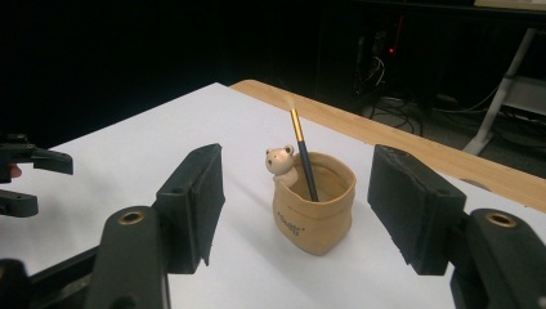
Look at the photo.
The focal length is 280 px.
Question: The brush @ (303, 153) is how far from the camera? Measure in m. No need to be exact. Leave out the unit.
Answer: 0.29

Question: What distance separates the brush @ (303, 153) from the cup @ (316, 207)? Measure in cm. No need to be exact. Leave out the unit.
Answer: 7

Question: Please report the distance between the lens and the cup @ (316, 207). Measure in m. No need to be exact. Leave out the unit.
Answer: 0.24

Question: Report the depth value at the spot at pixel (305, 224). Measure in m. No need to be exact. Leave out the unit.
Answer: 0.26

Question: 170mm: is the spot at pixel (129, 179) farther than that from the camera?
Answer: Yes

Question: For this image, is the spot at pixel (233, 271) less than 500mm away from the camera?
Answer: Yes

